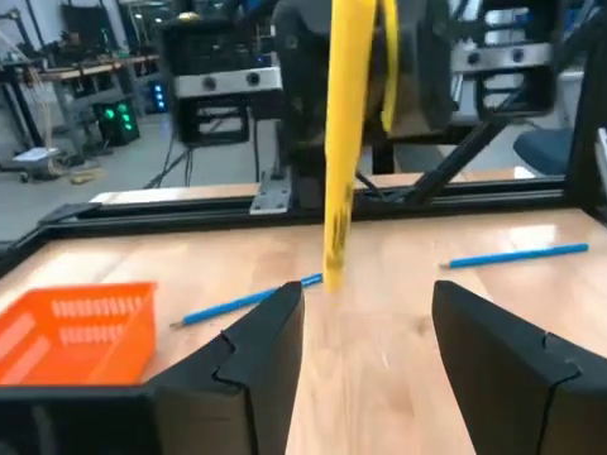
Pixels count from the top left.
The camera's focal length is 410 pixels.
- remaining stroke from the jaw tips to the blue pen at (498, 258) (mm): 305
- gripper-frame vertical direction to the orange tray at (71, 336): down
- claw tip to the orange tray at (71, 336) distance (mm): 345
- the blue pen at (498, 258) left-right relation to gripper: right
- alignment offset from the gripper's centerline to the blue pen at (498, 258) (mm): right 165 and down 122
